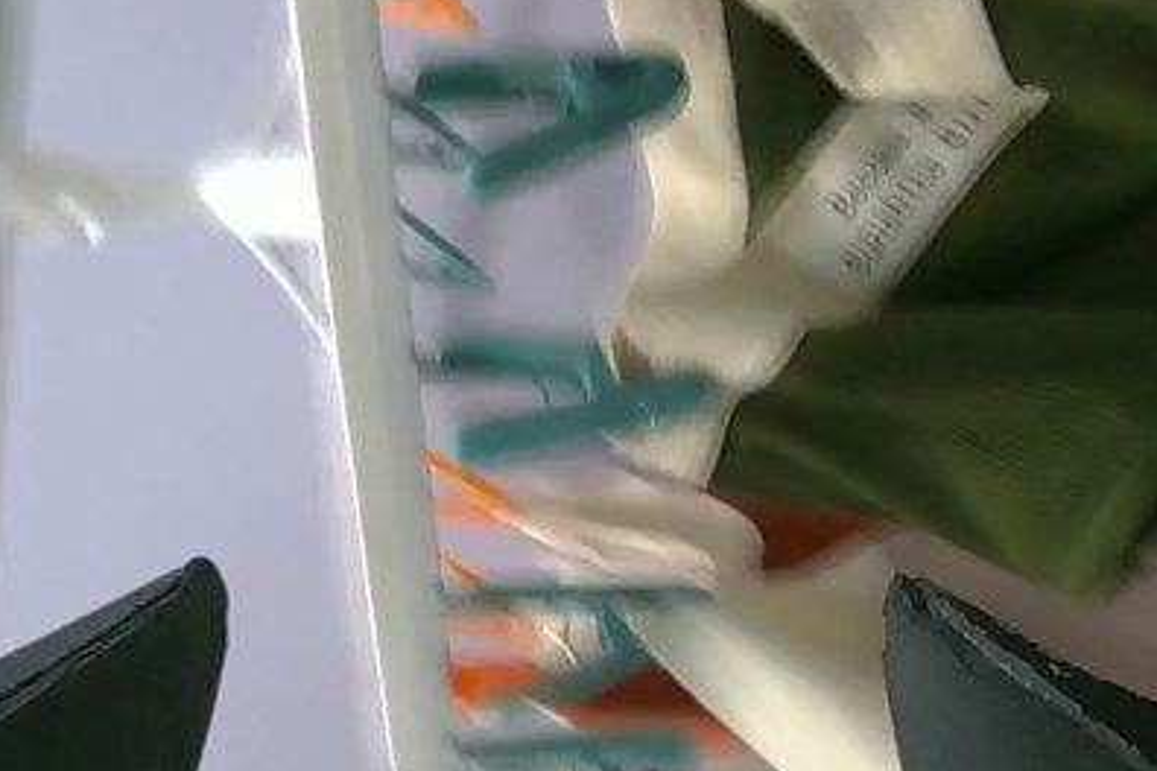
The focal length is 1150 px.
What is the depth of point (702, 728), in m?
0.326
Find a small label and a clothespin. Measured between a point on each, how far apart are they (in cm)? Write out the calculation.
Small label: pixel (889, 170), depth ≈ 26.3 cm
Clothespin: pixel (597, 97), depth ≈ 24.3 cm
Offset across the image ≈ 6.8 cm
Depth offset = 26.3 − 24.3 = 2.0 cm
Straight-line distance = √(offset across the image² + depth offset²) = √(6.8² + 2.0²) = 7.1 cm
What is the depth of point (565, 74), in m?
0.242
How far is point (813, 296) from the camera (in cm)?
26.5
